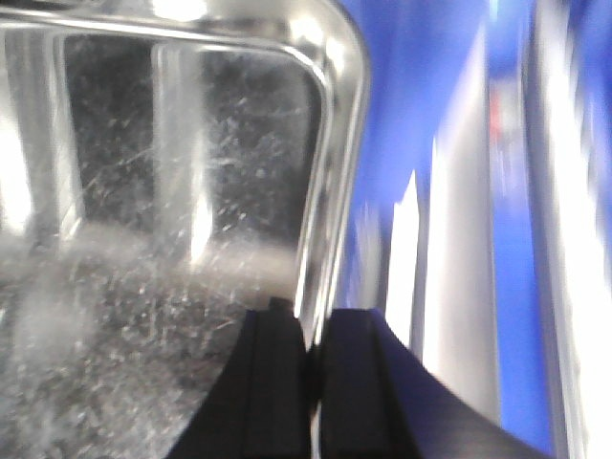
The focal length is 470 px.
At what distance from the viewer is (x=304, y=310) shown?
0.169m

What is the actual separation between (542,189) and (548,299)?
0.083 m

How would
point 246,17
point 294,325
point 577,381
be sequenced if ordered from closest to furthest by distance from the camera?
point 294,325 < point 246,17 < point 577,381

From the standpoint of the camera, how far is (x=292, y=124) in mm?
182

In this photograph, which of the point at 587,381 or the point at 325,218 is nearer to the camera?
the point at 325,218

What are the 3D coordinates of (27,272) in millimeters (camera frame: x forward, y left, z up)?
(200, 117, -25)

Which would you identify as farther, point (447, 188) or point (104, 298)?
point (447, 188)

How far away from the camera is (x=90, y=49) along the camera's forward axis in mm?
190

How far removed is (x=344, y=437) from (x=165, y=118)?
0.153 meters

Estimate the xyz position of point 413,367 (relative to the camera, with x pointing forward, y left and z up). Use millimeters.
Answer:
(86, -20, -28)

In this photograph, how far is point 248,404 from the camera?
0.077 metres

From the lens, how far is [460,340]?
0.851 feet

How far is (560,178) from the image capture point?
329 mm

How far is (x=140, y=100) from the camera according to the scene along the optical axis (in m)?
0.192

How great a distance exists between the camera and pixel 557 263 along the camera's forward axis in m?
0.294

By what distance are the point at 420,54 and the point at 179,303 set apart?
135 millimetres

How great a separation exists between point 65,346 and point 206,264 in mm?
67

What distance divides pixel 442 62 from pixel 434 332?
149 millimetres

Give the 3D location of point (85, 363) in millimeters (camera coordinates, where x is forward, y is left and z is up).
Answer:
(194, 90, -61)

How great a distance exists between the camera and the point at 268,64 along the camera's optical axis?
18.0cm

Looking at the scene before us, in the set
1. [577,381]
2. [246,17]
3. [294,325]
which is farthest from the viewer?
[577,381]

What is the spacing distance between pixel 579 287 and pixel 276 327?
251mm

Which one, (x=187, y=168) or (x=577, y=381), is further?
(x=577, y=381)
